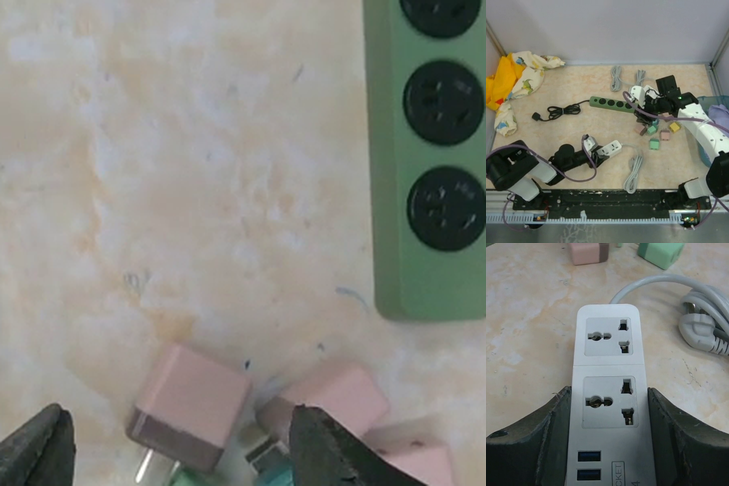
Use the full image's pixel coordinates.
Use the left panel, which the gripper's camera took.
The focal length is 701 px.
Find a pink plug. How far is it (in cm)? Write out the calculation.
Pixel: (191, 407)
Endpoints: (167, 456), (211, 359)
Size in the image = sqrt((211 - 167)**2 + (456 - 359)**2) = 107 px
Actual size ~ 4.4 cm
Depth = focal length * actual size / size in the image = 701 * 4.4 / 107 = 28.8 cm
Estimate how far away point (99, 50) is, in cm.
30.2
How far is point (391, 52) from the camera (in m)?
0.293
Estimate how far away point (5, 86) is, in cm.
29.7
